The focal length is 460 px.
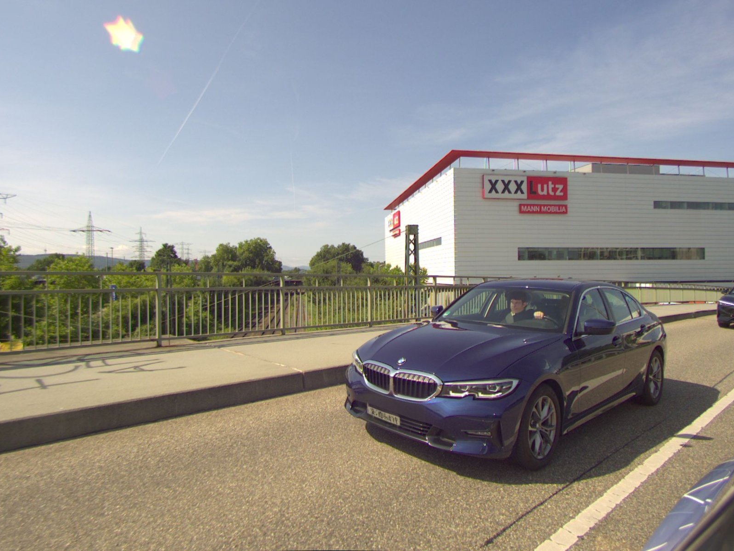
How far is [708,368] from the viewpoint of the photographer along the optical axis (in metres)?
7.83

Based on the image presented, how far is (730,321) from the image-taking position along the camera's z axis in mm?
15599

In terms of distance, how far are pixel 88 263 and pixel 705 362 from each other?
67103mm

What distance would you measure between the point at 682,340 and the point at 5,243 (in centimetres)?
4543

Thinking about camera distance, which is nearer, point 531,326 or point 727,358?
point 531,326

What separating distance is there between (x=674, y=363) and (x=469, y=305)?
5007 millimetres

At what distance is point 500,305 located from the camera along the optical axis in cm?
613

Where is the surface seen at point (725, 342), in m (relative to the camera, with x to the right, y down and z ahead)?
(8.30, 1.50, 11.30)

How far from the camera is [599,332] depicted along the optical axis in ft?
14.9

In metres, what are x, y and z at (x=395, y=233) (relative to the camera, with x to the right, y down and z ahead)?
(0.93, -1.36, 15.30)

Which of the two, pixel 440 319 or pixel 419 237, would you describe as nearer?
pixel 440 319

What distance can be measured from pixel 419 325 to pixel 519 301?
1.17 meters

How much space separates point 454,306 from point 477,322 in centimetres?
76

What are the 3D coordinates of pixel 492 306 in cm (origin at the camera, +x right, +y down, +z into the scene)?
(164, 38, 609)

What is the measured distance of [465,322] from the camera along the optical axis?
4694mm

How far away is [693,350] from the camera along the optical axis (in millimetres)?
9884

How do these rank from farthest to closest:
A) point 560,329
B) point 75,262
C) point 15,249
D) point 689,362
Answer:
point 75,262
point 15,249
point 689,362
point 560,329

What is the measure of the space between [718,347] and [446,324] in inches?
353

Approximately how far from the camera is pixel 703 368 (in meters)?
7.85

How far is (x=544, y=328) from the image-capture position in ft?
14.3

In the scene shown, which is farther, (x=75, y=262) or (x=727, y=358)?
(x=75, y=262)

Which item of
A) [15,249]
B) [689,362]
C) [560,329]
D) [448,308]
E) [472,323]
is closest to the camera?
[560,329]

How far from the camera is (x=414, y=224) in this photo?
1521cm
